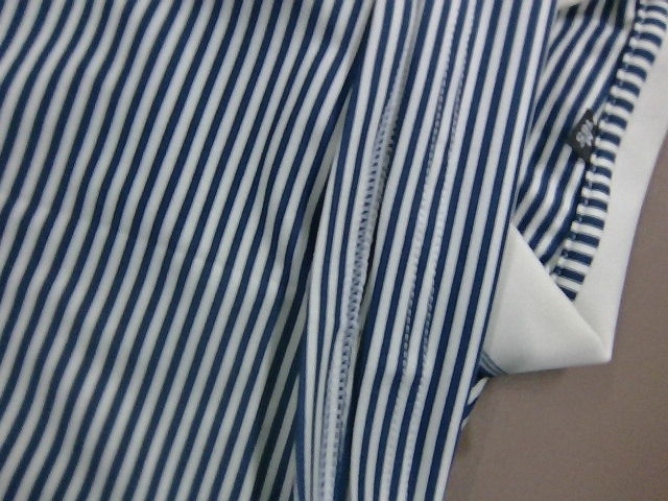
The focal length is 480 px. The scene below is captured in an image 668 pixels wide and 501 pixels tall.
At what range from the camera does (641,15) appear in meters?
0.176

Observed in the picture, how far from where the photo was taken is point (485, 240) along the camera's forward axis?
155mm

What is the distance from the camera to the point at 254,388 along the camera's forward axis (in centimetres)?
15.4

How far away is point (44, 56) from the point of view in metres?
0.147

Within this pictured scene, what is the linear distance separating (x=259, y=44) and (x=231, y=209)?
5.5 cm

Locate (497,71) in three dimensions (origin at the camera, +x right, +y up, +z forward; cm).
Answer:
(5.3, 5.8, 15.7)

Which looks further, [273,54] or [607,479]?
[607,479]

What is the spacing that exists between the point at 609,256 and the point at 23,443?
0.199 meters

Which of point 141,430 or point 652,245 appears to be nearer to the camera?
point 141,430

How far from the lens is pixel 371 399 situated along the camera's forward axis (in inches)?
6.01

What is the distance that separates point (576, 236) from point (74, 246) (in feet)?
0.542

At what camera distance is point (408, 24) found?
0.155 m

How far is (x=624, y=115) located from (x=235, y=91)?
139mm

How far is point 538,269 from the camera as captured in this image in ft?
0.535

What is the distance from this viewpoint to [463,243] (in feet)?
0.509

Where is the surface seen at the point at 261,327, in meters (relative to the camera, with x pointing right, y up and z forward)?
(-0.024, -0.025, 0.155)

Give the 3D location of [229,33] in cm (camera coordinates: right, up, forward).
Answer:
(-3.5, 7.0, 15.7)

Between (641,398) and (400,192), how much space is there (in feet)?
0.412

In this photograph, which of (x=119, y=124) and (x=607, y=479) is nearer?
(x=119, y=124)

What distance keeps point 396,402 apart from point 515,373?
0.045 metres

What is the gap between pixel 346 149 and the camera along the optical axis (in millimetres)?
152
